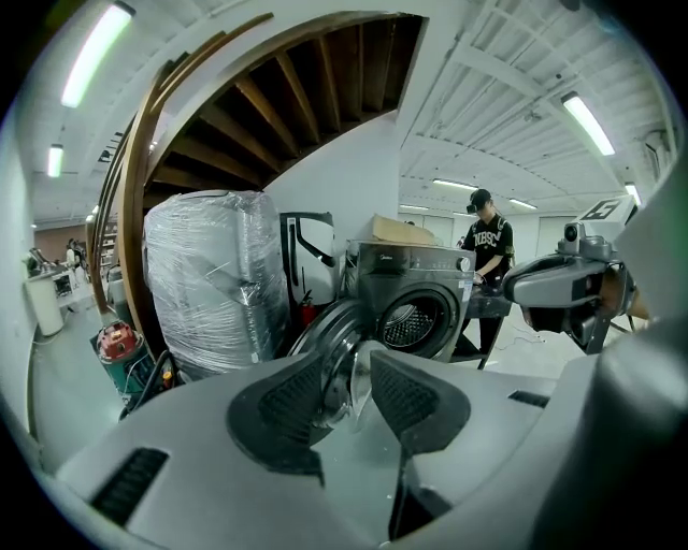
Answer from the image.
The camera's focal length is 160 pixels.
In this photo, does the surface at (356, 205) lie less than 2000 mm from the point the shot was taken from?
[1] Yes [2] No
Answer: 1
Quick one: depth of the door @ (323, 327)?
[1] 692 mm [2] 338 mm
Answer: 2
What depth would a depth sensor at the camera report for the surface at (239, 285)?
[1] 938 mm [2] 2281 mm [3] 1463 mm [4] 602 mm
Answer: 4
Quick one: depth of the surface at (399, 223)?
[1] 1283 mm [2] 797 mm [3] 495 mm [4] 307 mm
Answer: 1
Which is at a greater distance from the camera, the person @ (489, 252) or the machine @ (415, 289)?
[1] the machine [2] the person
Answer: 2
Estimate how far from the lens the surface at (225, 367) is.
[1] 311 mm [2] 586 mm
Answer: 2
